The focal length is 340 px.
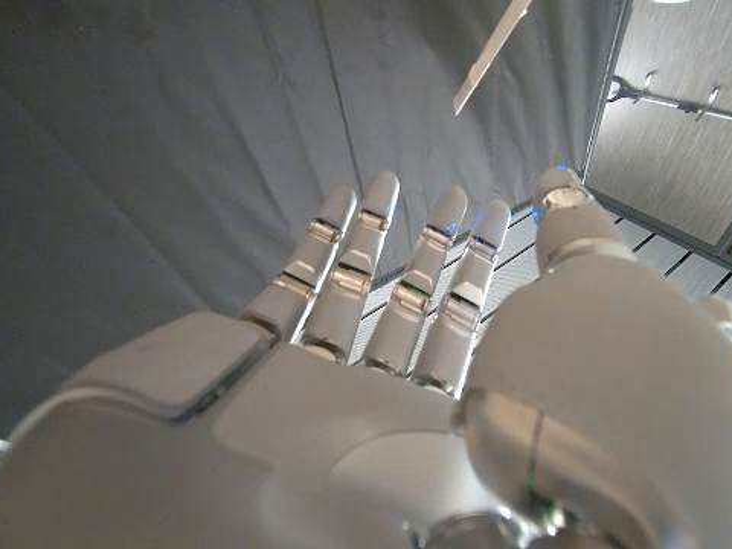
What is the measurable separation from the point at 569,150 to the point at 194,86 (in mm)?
1013

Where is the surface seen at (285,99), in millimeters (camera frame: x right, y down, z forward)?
(-121, -253, 563)

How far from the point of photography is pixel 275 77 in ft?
1.769

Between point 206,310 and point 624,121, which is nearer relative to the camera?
point 206,310

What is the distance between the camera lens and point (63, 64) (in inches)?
17.34

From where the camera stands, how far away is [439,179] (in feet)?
2.652

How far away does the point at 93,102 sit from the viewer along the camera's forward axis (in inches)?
18.49

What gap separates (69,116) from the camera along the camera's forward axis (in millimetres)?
468

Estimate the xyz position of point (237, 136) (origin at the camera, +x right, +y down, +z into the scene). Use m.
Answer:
(-0.194, -0.196, 0.560)

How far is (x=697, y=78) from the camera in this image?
139.2 cm

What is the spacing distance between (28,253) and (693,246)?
8.048ft

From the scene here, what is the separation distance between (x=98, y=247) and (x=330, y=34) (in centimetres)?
45.9

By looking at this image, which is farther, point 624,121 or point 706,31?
point 624,121

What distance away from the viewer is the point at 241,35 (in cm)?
49.6

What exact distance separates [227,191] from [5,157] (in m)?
0.239

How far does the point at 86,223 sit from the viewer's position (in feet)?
1.768

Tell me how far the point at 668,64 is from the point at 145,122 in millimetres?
2101

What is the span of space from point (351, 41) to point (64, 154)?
1.372 ft

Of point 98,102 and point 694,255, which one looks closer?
point 98,102

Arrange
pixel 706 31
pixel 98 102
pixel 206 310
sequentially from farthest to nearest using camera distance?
pixel 706 31
pixel 206 310
pixel 98 102

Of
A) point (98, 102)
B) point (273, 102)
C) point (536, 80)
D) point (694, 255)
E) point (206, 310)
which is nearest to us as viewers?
point (98, 102)

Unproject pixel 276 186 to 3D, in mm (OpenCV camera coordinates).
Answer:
(-153, -143, 633)

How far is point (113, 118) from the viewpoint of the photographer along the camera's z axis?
0.486m
